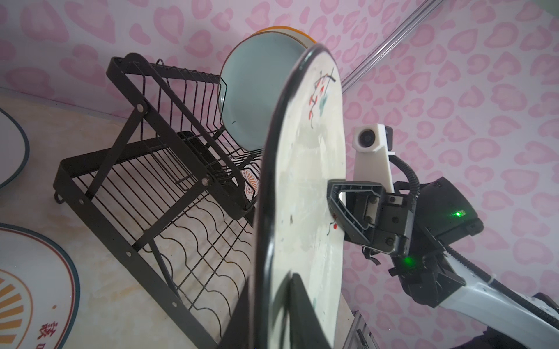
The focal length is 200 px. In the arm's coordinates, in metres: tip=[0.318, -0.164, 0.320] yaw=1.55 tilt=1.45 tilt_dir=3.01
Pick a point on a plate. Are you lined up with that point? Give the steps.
Plate: at (49, 316)
Where the gripper would land if lowered straight down: (270, 287)
Offset right in the image ≈ -0.076 m
Offset up in the image ≈ 0.050 m (as if seen from straight overhead; perspective puts the point's pixel below the landing spot)
Image right, in the arm's axes = (cos(yaw), sin(yaw)) = (cos(1.55), sin(1.55)) = (0.021, 1.000)
Image up, in the arm's axes = (-sin(yaw), cos(yaw)) = (-1.000, 0.021)
Move = offset right × image right + offset up × image up = -0.076 × (0.021, 1.000) + 0.050 × (-1.000, 0.021) = (-0.052, -0.075) m
Target = tip + move = (0.318, -0.164) + (-0.052, -0.075) = (0.266, -0.239) m
Length of the move = √((-0.052)² + (-0.075)²) = 0.091 m
Lined up (within 0.02 m)? 0.091 ≥ 0.02, so no
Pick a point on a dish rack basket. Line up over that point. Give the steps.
Dish rack basket: at (166, 215)
Where the gripper would land if lowered straight down: (270, 287)
Offset right in the image ≈ -0.038 m
Offset up in the image ≈ 0.121 m
Image right, in the arm's axes = (cos(yaw), sin(yaw)) = (cos(1.55), sin(1.55)) = (0.021, 1.000)
Image up, in the arm's axes = (-sin(yaw), cos(yaw)) = (-1.000, 0.021)
Move = offset right × image right + offset up × image up = -0.038 × (0.021, 1.000) + 0.121 × (-1.000, 0.021) = (-0.122, -0.035) m
Target = tip + move = (0.318, -0.164) + (-0.122, -0.035) = (0.196, -0.199) m
Length of the move = √((-0.122)² + (-0.035)²) = 0.127 m
Already lined up (within 0.02 m)? 0.127 ≥ 0.02, so no
